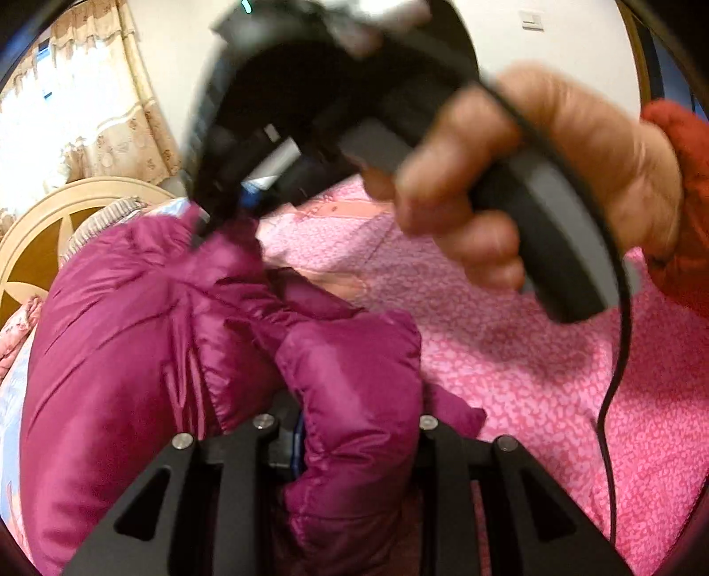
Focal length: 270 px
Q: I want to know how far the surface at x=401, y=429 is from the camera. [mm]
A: I'd estimate 68 mm.
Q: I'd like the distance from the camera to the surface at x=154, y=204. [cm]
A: The camera is 118.3 cm from the surface at x=154, y=204.
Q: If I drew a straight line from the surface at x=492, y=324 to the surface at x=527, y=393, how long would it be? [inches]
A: Estimated: 1.7 in.
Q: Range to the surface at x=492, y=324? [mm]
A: Close to 132 mm.
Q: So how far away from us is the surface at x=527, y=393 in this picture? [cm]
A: Approximately 10.3 cm.
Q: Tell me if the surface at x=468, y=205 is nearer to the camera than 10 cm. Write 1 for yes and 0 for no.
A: 1
